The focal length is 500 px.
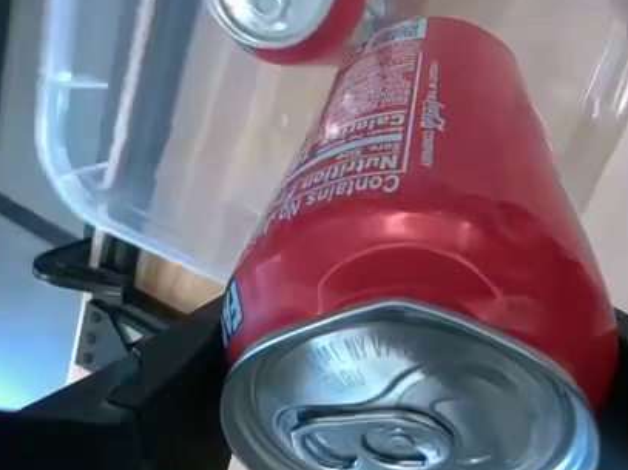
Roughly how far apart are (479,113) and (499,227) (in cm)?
3.4

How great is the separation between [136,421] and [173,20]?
1.075 ft

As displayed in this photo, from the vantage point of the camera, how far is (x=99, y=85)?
0.369 m

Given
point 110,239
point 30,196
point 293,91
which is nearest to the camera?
point 293,91

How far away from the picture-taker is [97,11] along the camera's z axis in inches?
13.89

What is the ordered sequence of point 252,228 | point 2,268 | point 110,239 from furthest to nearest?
point 2,268
point 110,239
point 252,228

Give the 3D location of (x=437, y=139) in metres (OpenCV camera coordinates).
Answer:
(0.021, -0.016, 0.083)

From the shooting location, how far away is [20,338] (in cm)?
188.0

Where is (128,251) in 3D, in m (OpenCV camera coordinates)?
(-0.140, 0.013, 0.397)

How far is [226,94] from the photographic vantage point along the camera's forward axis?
1.104 ft

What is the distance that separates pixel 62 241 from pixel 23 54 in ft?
1.866

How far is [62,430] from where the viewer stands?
4.9 centimetres

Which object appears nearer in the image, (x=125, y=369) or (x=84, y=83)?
(x=125, y=369)

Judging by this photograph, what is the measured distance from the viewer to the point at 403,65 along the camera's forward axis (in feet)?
0.365

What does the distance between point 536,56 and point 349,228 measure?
0.245 meters

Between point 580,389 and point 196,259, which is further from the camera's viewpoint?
point 196,259

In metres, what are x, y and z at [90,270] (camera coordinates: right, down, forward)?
(-0.166, 0.026, 0.390)

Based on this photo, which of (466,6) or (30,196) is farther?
(30,196)

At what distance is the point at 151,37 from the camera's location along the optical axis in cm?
34.4

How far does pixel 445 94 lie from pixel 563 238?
4.0 cm

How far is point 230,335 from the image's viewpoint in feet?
0.265

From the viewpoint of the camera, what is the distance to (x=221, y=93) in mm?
337
